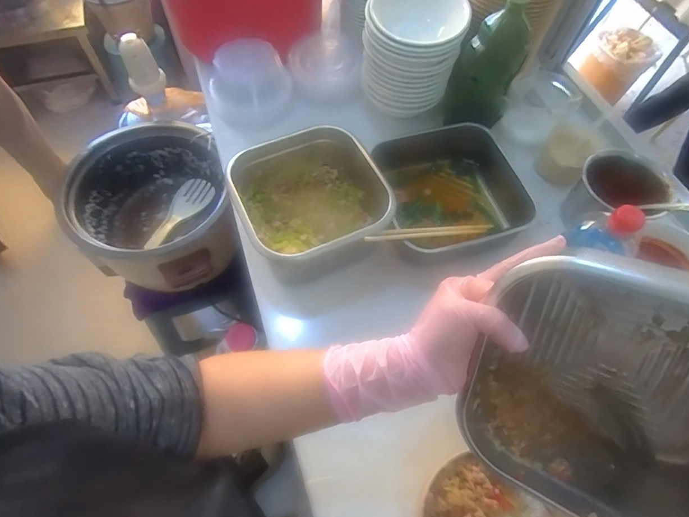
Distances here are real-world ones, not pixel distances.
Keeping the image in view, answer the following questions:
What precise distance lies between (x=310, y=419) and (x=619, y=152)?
0.534 metres

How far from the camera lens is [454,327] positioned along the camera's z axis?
0.278 metres

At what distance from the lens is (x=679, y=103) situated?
1541 millimetres

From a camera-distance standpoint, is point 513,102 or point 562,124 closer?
point 562,124

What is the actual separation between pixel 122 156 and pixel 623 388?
98.1 cm

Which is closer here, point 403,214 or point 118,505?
point 118,505

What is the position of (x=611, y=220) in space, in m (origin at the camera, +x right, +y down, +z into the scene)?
(0.279, -0.040, 0.424)

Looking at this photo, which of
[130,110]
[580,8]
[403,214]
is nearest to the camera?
[403,214]

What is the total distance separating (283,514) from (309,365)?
947mm

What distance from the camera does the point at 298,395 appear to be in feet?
1.070

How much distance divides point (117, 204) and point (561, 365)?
38.12 inches

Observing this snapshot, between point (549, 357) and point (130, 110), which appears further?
point (130, 110)

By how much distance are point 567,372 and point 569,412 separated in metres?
0.039

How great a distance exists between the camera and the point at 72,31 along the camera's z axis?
4.960ft

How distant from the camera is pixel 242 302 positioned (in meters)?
0.998

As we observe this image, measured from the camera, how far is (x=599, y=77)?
5.807 ft

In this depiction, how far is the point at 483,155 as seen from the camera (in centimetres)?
62.6

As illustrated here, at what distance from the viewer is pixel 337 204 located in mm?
592

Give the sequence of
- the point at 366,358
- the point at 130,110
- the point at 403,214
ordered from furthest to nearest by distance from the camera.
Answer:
the point at 130,110, the point at 403,214, the point at 366,358

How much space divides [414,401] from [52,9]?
2.104 meters

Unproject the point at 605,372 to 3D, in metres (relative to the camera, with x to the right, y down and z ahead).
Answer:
(0.221, 0.097, 0.344)

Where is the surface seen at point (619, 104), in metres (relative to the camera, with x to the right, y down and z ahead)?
(1.367, -0.768, 2.015)

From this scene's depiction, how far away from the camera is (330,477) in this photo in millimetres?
429
